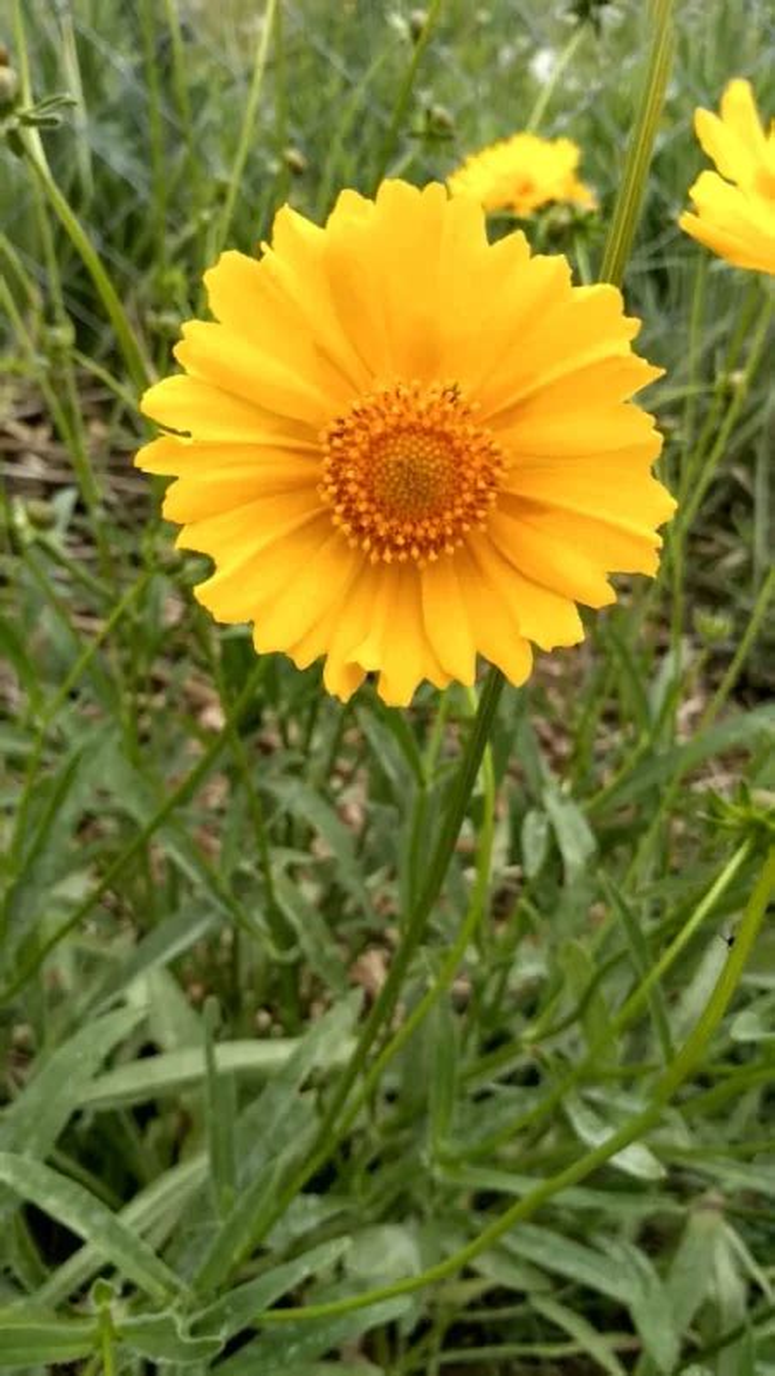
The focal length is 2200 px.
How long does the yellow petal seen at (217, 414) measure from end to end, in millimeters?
17 millimetres.
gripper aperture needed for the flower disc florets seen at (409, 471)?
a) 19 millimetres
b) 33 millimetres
a
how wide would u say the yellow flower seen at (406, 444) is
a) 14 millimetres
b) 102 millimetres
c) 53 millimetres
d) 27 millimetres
c
